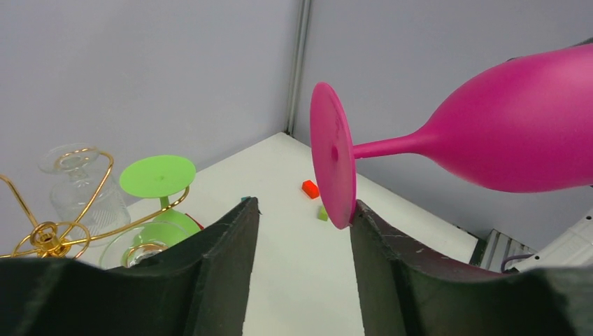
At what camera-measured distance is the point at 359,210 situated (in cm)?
12.7

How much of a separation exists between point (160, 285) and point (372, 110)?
911 millimetres

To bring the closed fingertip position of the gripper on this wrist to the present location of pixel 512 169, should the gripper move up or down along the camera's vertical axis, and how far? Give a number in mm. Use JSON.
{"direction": "up", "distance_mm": 19}

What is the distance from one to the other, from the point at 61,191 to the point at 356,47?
2.525 feet

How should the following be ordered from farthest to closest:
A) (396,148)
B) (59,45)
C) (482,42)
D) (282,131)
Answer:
(282,131)
(482,42)
(59,45)
(396,148)

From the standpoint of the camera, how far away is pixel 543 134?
14.2 centimetres

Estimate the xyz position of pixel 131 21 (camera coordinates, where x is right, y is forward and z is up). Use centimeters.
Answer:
(-31.9, 56.0, 27.4)

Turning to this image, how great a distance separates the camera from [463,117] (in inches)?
6.17

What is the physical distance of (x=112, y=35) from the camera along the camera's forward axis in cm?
54.5

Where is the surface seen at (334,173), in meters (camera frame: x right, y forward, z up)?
(0.017, 0.153, -0.003)

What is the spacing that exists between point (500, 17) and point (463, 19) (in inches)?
2.83

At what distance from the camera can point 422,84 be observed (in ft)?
2.59

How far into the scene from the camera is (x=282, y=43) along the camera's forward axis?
0.91 metres

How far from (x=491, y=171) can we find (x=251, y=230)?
0.13 meters

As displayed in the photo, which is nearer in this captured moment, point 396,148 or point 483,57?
point 396,148

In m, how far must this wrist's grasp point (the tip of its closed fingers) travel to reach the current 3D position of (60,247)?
0.25

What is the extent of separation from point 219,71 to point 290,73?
0.29 m

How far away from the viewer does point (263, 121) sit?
1009 mm

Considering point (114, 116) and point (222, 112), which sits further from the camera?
point (222, 112)

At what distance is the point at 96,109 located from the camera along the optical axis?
58.3cm

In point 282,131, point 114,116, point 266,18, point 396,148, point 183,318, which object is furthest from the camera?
point 282,131

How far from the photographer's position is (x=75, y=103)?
55.0 cm

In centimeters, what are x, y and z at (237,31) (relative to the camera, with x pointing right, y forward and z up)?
(-16.2, 76.0, 34.5)

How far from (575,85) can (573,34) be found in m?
0.63

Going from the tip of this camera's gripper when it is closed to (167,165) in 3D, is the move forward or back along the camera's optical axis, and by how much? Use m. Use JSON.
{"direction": "forward", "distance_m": 0.186}

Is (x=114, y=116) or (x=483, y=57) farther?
(x=483, y=57)

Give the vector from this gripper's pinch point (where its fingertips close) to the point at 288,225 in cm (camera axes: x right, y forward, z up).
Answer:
(-3.2, 59.8, -12.1)
